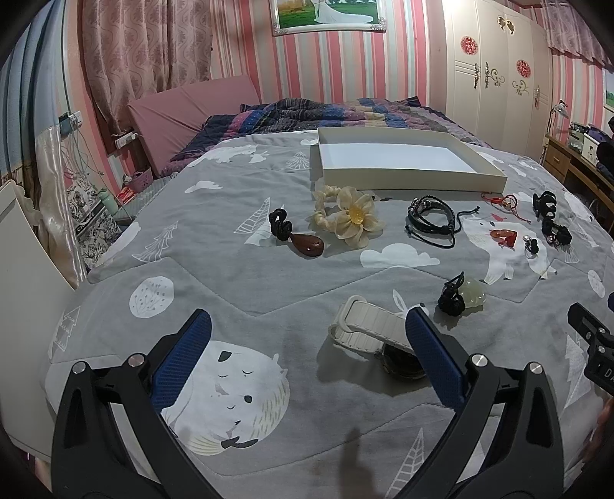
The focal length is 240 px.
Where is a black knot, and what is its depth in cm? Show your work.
Location: (280, 229)
Opposite edges: (278, 208), (283, 240)
Size in pixels = √((283 - 278)² + (240 - 208)²) = 32 px
Actual size ≈ 3.6 cm
Depth = focal length · actual size / size in pixels = 240 · 3.6 / 32 = 27.0 cm
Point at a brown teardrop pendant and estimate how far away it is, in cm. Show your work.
Location: (310, 245)
Opposite edges: (293, 243), (323, 247)
Size in pixels = √((323 - 293)² + (247 - 243)²) = 30 px
Actual size ≈ 3.2 cm
Depth = focal length · actual size / size in pixels = 240 · 3.2 / 30 = 25.6 cm
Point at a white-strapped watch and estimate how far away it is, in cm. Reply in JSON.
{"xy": [363, 326], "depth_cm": 13.8}
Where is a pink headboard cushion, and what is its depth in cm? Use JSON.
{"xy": [167, 120], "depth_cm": 129.9}
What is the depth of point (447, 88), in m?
1.688
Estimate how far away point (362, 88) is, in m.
2.386
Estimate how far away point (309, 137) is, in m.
0.521
